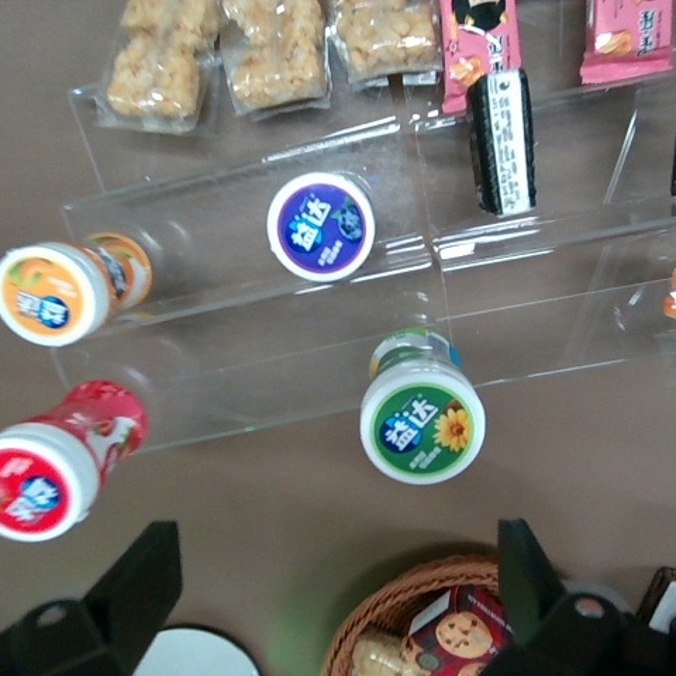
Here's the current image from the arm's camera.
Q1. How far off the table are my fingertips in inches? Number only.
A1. 12.4

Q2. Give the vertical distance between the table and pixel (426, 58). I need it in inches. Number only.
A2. 2.1

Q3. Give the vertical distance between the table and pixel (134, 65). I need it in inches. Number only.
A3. 1.9

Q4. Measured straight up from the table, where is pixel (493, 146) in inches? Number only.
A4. 5.5

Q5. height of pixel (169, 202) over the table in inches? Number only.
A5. 0.0

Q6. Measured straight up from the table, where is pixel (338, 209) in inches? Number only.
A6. 6.6

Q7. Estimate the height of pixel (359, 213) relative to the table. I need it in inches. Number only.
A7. 6.6

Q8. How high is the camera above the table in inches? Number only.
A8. 17.7

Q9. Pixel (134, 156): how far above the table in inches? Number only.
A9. 0.0

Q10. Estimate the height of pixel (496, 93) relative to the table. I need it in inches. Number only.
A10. 5.6

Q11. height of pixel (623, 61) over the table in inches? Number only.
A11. 2.1

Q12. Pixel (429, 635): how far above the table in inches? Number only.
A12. 3.0

